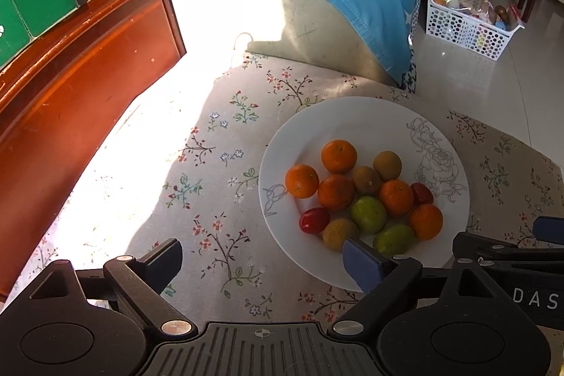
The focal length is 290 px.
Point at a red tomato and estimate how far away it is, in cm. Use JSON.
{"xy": [314, 220], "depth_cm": 23.0}
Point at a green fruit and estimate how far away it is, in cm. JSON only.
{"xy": [368, 212], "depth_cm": 22.0}
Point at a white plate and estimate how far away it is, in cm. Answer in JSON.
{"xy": [375, 126], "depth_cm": 29.2}
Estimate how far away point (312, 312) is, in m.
0.212
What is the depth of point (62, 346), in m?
0.043
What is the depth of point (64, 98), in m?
0.261
